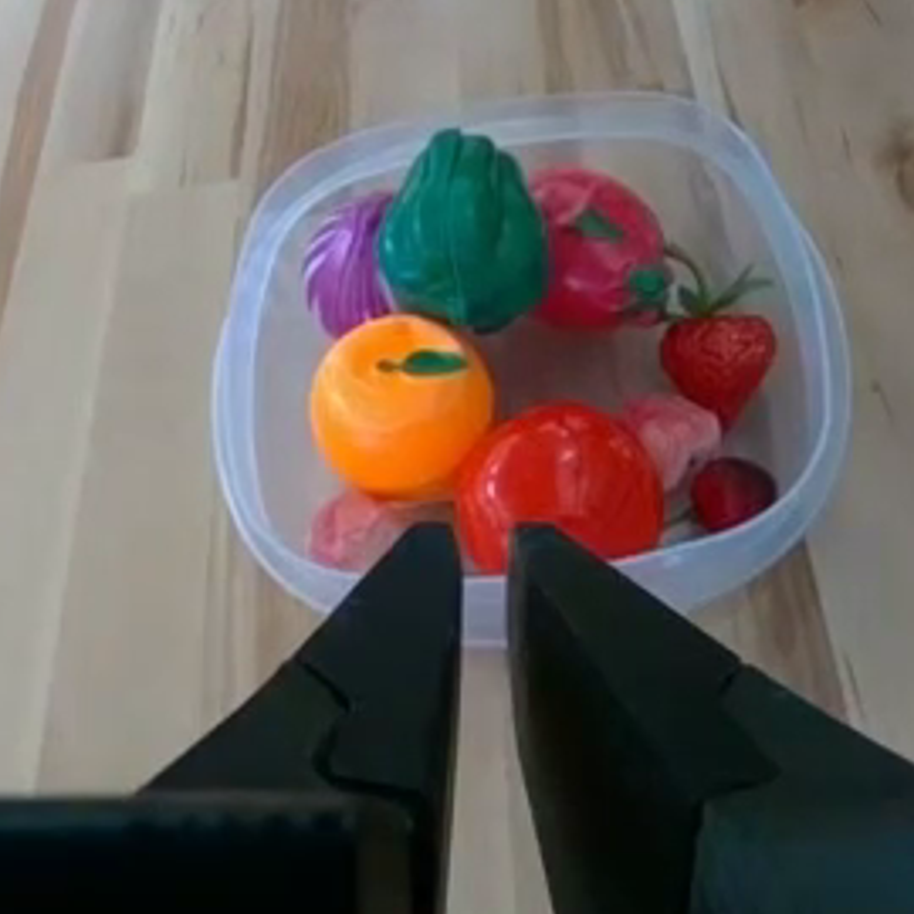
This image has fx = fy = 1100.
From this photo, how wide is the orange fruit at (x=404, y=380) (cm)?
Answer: 4.5cm
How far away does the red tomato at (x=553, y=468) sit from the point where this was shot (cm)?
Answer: 27.5cm
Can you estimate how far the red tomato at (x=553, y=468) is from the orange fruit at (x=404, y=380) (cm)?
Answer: 4.5cm
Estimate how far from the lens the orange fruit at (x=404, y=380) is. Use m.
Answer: 0.287m
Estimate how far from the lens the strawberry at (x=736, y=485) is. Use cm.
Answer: 29.2cm
